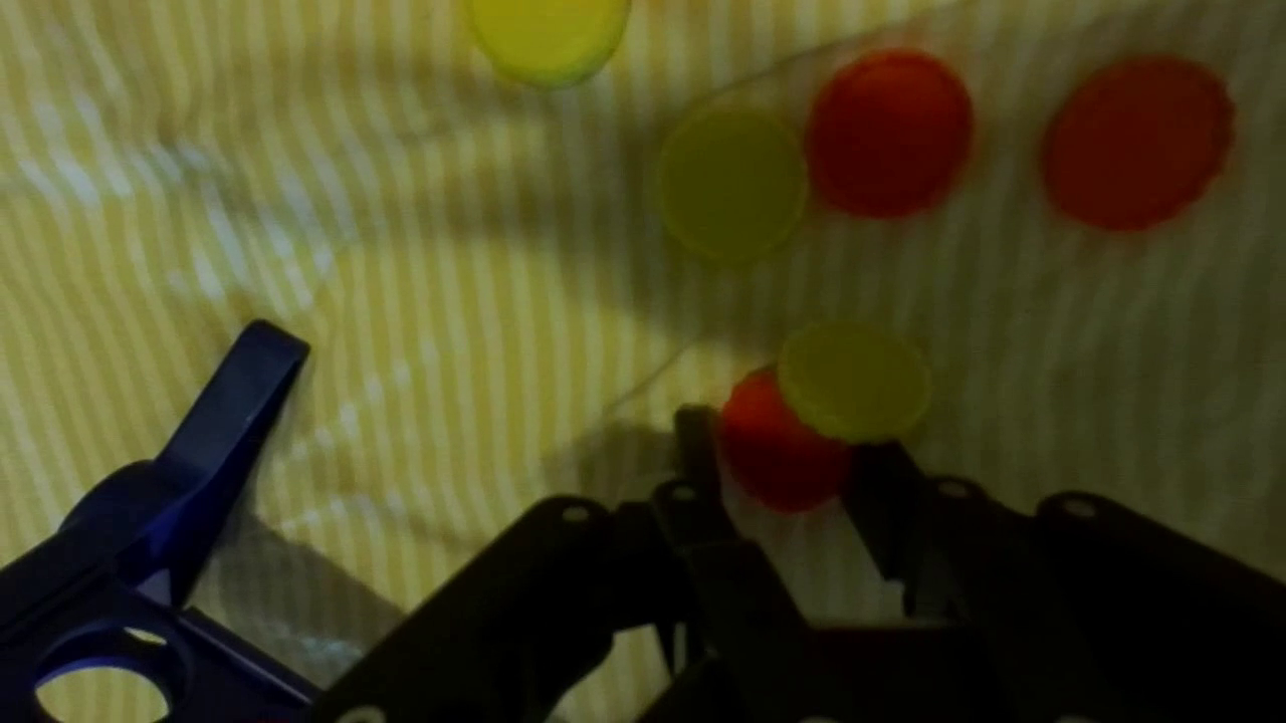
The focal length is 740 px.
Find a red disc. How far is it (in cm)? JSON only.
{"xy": [890, 124], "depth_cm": 14.5}
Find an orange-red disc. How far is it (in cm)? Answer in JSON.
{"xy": [788, 465], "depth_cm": 15.4}
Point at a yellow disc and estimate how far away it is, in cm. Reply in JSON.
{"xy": [850, 370], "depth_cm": 14.6}
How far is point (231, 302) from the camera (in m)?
0.181
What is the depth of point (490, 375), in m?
0.176
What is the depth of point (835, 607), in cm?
18.0
